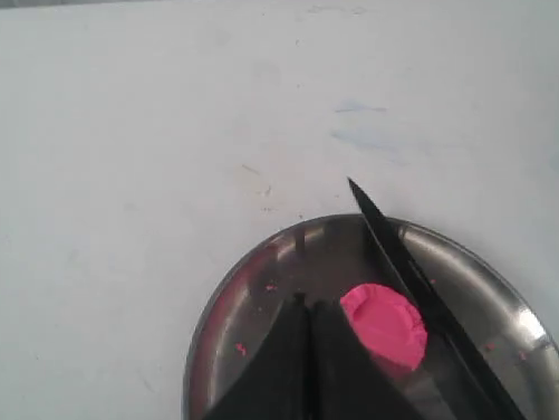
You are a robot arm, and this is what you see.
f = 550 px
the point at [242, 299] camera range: 372 millimeters
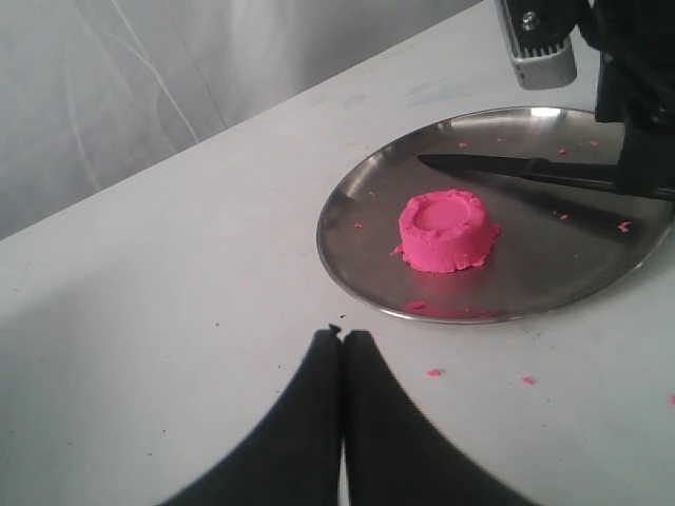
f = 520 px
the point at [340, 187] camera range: 468 millimeters
